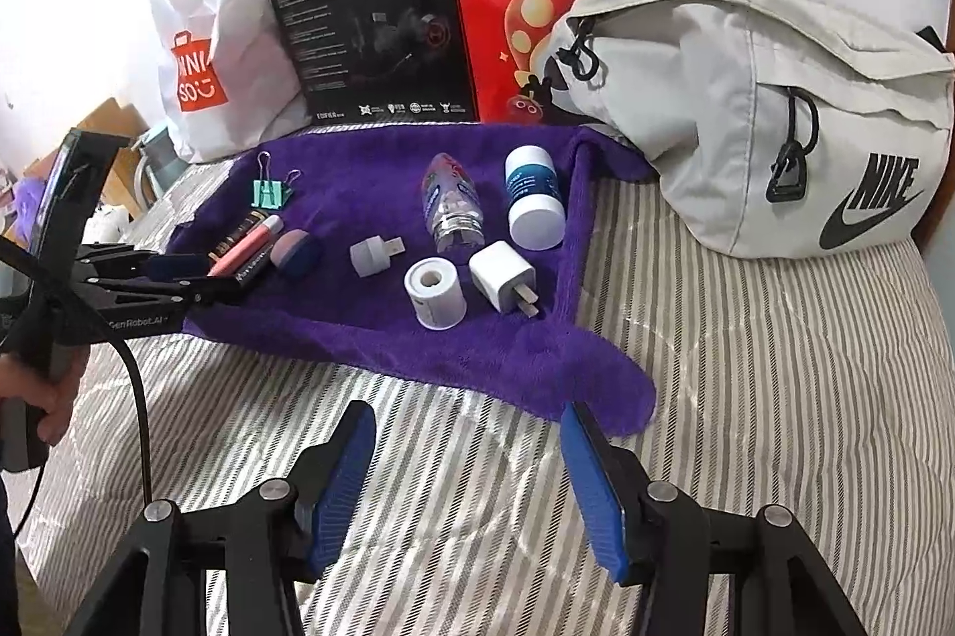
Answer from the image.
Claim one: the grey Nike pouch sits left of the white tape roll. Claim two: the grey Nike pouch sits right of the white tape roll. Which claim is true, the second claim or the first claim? the second claim
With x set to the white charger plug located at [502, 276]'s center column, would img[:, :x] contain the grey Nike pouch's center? no
